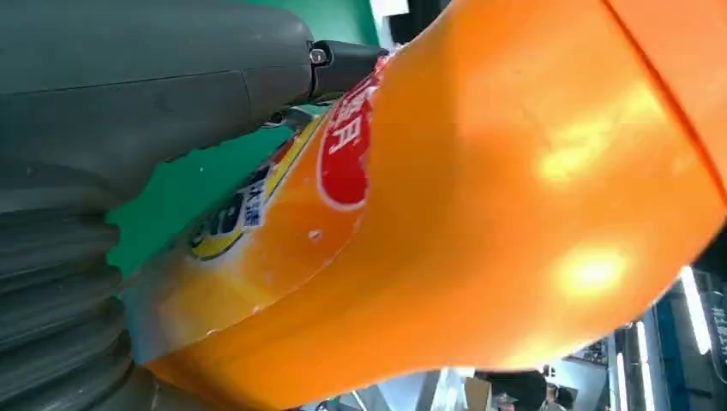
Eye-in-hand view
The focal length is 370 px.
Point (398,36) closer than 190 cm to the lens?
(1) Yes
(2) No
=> (1) Yes
